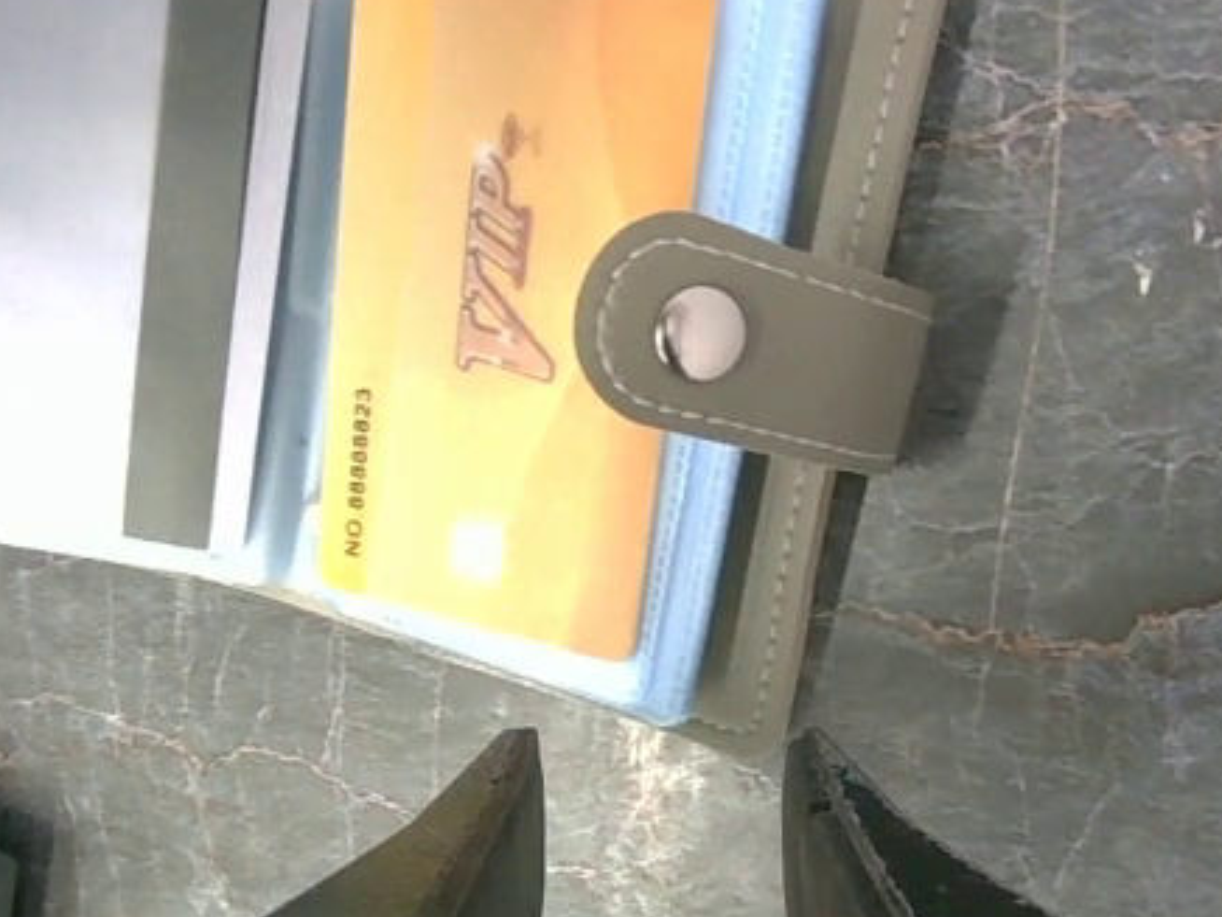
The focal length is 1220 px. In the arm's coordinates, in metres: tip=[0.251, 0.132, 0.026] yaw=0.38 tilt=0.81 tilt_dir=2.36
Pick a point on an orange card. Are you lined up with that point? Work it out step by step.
Orange card: pixel (528, 77)
Going straight down, the gripper lands at: (711, 720)
Error right in the picture ≈ -0.024 m
Error up in the picture ≈ 0.084 m
Picture right, in the arm's axes = (cos(yaw), sin(yaw)) = (cos(0.38), sin(0.38)) = (0.929, 0.371)
Picture up, in the arm's axes = (-sin(yaw), cos(yaw)) = (-0.371, 0.929)
Move = error right × picture right + error up × picture up = -0.024 × (0.929, 0.371) + 0.084 × (-0.371, 0.929) = (-0.053, 0.069) m
New position = tip + move = (0.251, 0.132) + (-0.053, 0.069) = (0.198, 0.201) m
Distance to move = √((-0.053)² + 0.069²) = 0.087 m
Lined up (within 0.02 m)? 0.087 ≥ 0.02, so no
